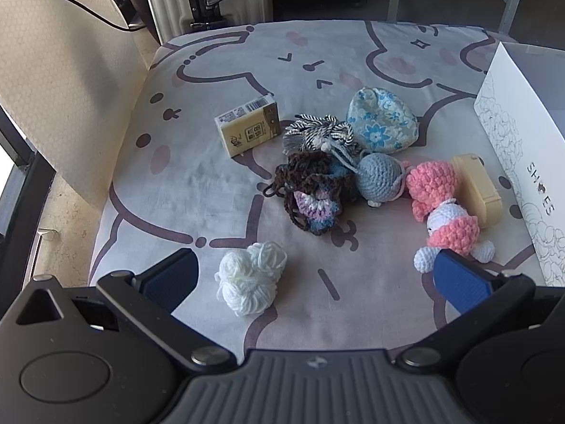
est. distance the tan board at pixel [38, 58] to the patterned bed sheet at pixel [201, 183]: 26.0 cm.
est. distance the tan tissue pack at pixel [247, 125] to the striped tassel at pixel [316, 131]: 8.2 cm.
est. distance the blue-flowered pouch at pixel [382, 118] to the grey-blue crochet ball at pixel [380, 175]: 11.0 cm.
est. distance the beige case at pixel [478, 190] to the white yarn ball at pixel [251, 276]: 24.8 cm.
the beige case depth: 35.5 cm.
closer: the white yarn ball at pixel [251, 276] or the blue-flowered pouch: The white yarn ball.
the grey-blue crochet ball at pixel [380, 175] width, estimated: 5.2 cm.
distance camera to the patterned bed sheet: 40.7 cm.
